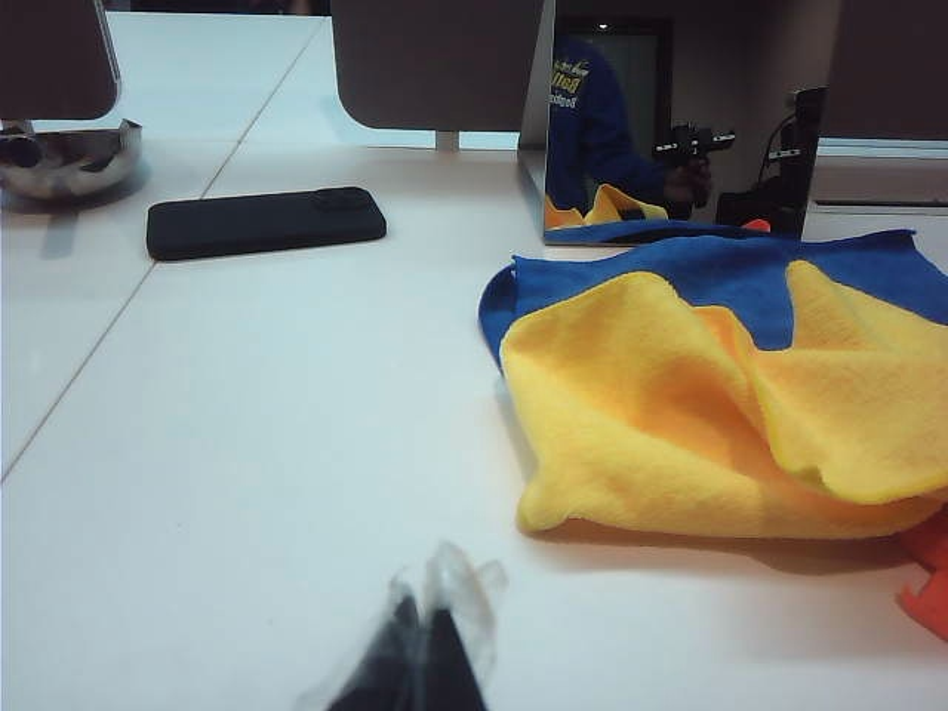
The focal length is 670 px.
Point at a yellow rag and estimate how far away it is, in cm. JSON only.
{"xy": [698, 415], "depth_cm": 29.6}
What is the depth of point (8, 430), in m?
0.308
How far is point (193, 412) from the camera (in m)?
0.325
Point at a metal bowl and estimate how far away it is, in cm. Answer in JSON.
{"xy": [65, 162], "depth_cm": 49.2}
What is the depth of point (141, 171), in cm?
57.7
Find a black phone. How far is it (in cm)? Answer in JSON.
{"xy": [264, 224], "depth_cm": 47.8}
